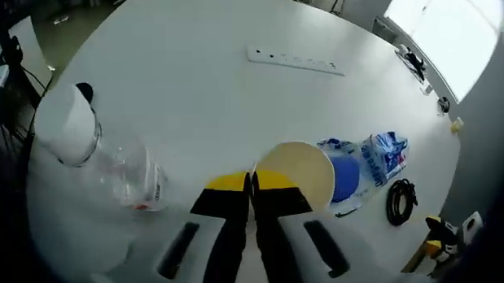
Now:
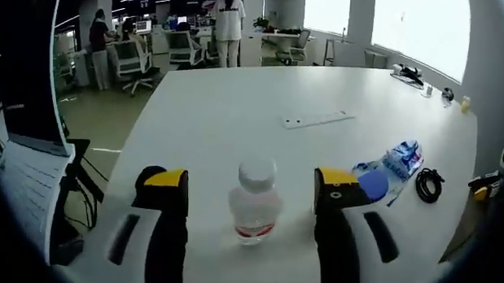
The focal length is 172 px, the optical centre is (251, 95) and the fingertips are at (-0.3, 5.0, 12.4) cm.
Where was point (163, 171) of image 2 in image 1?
[87, 89]
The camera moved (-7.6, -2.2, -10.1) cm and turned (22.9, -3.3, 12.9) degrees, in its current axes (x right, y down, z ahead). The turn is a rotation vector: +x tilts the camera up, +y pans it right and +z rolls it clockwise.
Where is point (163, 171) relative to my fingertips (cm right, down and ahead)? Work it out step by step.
In image 1: (87, 89)
Lens distortion: too large to triangulate
Depth by eye ~ 28.7 cm
Right of the camera ~ -17.7 cm
Down from the camera ~ 15.2 cm
From the fingertips = (right, down, depth) - fingertips = (-17.7, 15.2, 28.7) - (-0.3, 5.0, 12.4) = (-17.4, 10.2, 16.3) cm
Would the fingertips close on that exact spot? no
